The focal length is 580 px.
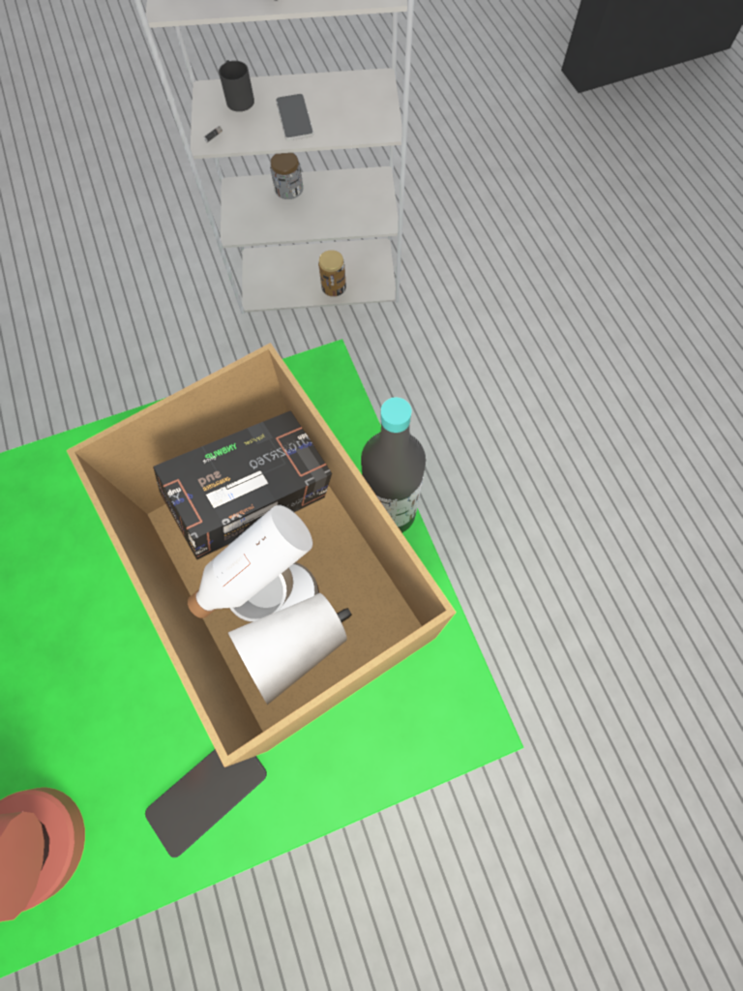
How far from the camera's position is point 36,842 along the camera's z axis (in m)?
0.62

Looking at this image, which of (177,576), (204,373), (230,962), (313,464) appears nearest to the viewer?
(313,464)

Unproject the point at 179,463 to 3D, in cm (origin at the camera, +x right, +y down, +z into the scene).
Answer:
(-21.7, -3.7, 65.3)

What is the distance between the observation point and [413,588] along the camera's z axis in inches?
26.88

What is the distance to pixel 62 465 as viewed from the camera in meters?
0.88

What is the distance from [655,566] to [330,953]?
1.27 meters

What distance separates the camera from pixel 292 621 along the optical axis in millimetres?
630

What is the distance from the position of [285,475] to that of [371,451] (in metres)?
0.11

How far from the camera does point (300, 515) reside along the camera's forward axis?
0.84 meters

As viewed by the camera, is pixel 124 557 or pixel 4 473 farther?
pixel 4 473

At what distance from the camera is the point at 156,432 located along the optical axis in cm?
69.6

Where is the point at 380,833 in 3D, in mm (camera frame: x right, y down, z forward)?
(22, 824, 1407)

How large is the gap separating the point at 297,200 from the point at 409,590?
1448 millimetres

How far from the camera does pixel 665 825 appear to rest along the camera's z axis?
140.7 centimetres

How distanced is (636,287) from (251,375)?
173.3cm

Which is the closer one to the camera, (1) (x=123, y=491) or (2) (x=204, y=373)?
(1) (x=123, y=491)

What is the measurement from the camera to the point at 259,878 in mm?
1377
